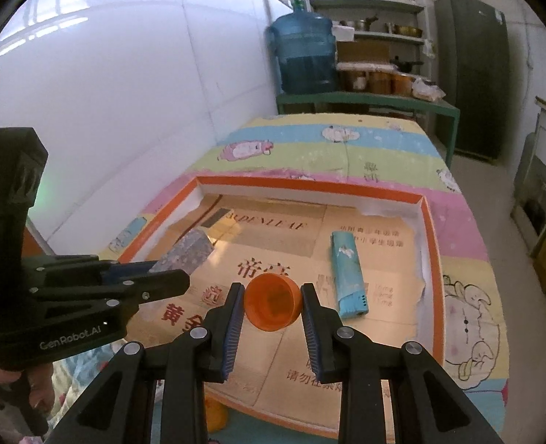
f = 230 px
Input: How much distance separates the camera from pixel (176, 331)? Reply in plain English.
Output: Pixel (176, 331) is at a depth of 16.6 cm.
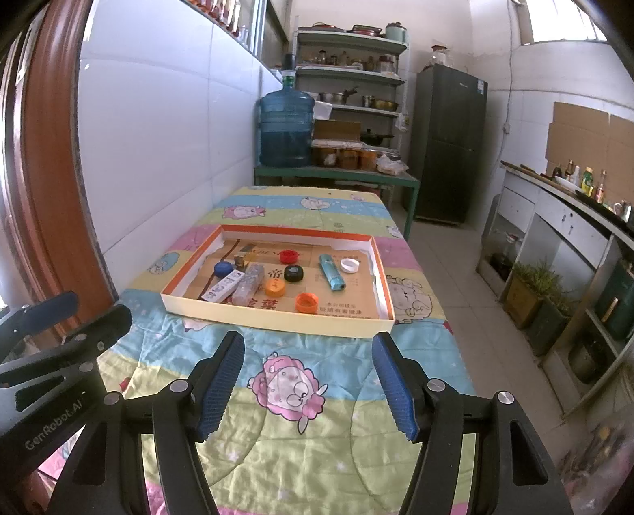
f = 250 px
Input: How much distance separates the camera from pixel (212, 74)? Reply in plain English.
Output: Pixel (212, 74) is at a depth of 51.9 cm.
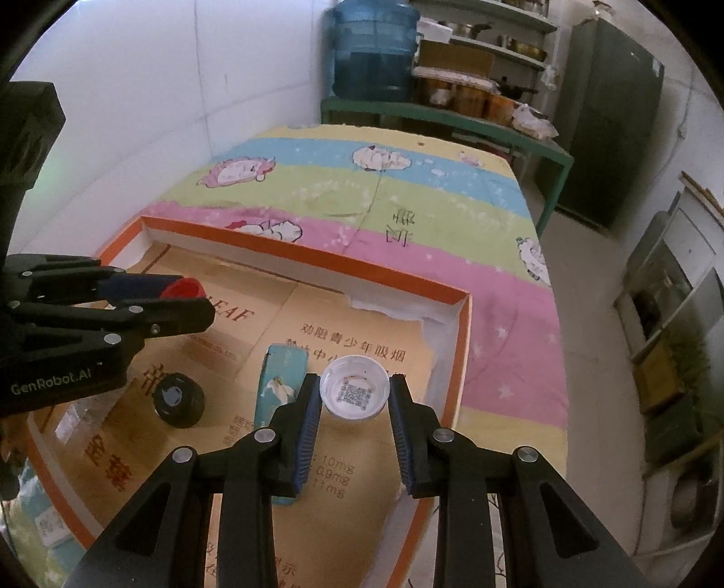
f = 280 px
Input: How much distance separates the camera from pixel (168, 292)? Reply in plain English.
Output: Pixel (168, 292) is at a depth of 13.9 cm.
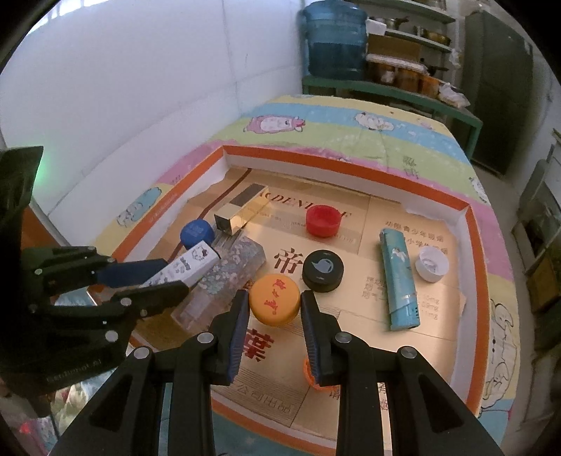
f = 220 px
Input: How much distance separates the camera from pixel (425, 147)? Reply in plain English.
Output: Pixel (425, 147) is at a depth of 29.5 cm.
